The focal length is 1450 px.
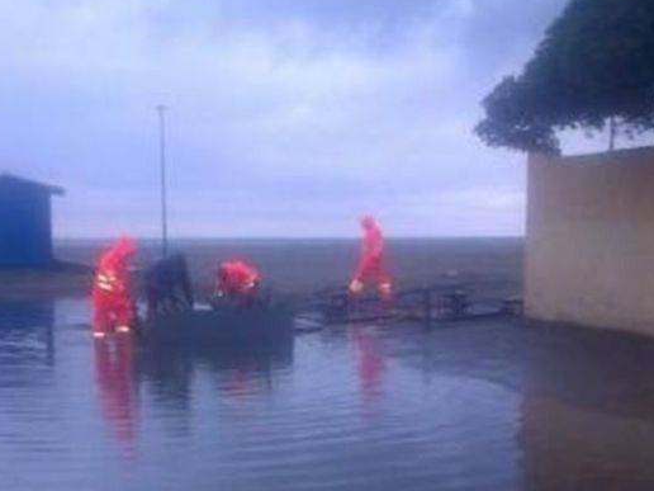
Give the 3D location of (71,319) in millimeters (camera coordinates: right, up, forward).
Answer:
(-4737, -1363, 26715)

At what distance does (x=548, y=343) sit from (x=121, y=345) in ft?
19.8

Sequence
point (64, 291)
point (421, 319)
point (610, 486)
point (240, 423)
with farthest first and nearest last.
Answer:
point (64, 291) > point (421, 319) > point (240, 423) > point (610, 486)

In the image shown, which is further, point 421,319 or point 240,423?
point 421,319

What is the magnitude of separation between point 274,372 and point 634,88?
21.3 feet

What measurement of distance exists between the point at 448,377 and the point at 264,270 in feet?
136

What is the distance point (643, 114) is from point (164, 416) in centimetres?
1056

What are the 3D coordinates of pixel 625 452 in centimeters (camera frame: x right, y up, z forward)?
(233, -161, 1133)

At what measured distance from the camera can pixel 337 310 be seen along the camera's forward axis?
24.7 m

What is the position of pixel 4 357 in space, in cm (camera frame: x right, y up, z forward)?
(-431, -149, 1922)

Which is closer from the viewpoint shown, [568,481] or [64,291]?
[568,481]

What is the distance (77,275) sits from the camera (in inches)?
1615

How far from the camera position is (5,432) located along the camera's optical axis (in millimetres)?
12337

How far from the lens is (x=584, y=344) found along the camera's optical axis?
1980 centimetres

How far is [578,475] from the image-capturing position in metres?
10.4

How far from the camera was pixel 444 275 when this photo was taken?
4793 centimetres

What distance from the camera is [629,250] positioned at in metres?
20.7

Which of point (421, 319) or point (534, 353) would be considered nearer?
point (534, 353)

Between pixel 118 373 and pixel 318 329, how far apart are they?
21.8ft

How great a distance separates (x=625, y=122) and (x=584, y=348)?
4574 millimetres

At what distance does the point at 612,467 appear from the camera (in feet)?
35.0

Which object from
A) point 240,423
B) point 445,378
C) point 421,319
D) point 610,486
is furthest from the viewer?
point 421,319

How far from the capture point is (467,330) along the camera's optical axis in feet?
73.1
